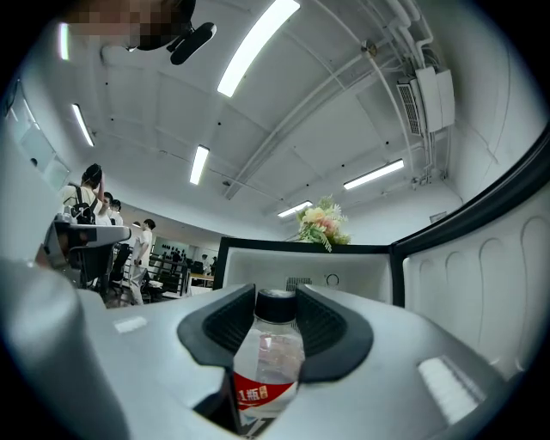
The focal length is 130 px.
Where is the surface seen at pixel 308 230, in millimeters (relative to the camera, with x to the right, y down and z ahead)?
(78, 28, 308)

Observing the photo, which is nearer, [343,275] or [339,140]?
[343,275]

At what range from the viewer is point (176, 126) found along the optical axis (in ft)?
6.810

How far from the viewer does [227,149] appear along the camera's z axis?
2716mm

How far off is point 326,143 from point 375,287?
109.25 inches

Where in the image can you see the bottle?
(268, 362)

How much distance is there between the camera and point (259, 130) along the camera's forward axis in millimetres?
2253

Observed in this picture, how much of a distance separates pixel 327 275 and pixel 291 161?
2890 mm

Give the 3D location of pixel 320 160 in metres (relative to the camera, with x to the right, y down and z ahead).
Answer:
(1.028, -1.346, 2.718)

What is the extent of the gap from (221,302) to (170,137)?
12.816 feet

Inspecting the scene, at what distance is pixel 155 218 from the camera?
3.522 metres

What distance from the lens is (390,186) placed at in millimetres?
2689

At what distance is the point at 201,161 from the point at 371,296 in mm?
2675

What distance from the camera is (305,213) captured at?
33.4 centimetres

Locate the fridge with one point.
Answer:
[301,262]

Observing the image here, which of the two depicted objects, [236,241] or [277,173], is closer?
[236,241]

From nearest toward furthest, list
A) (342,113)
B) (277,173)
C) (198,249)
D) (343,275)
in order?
(343,275) → (342,113) → (277,173) → (198,249)

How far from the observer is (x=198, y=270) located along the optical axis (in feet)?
12.198

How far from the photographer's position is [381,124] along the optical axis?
1648 millimetres
